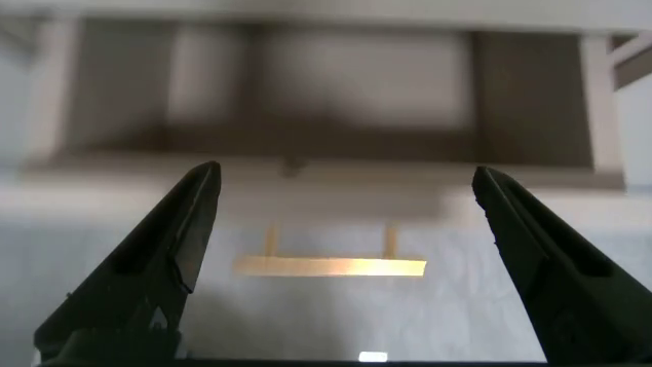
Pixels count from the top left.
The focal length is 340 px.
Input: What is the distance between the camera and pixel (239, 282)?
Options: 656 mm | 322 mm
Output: 656 mm
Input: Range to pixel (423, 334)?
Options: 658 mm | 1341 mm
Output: 658 mm
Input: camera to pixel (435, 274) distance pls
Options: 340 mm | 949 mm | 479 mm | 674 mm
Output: 674 mm
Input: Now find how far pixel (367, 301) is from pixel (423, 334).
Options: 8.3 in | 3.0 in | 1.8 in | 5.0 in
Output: 5.0 in
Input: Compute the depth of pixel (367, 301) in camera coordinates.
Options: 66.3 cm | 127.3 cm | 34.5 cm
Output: 66.3 cm
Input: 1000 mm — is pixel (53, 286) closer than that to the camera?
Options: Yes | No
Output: Yes
